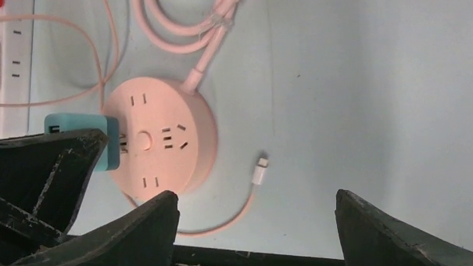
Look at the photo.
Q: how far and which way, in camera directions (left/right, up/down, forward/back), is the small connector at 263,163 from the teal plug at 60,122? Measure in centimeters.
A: 13.5 to the right, then 2.8 down, then 3.7 forward
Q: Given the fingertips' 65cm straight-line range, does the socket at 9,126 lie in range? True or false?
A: true
